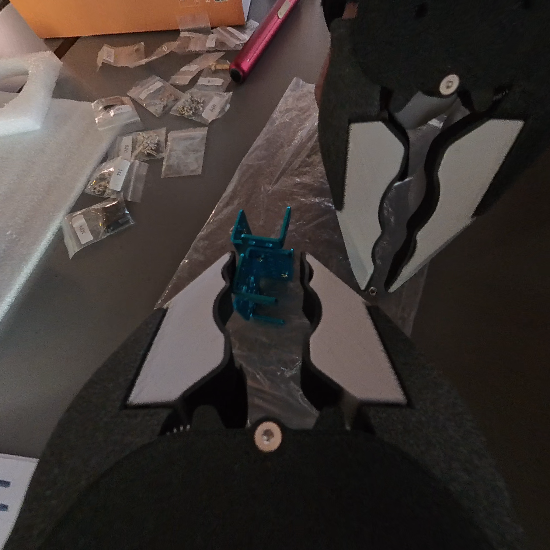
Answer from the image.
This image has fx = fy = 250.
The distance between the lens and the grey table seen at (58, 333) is 7.2 inches.
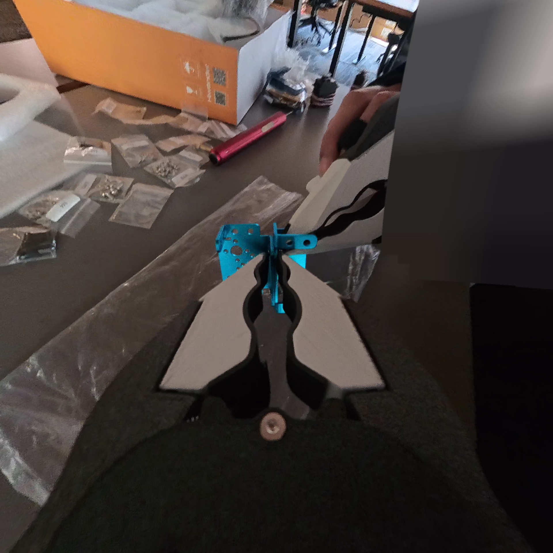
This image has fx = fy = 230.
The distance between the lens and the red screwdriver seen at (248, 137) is 12.3 inches.
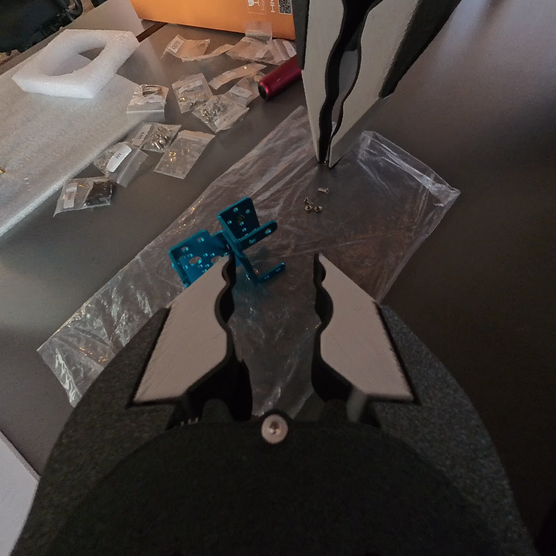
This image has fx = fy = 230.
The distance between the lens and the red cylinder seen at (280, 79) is 9.3 inches.
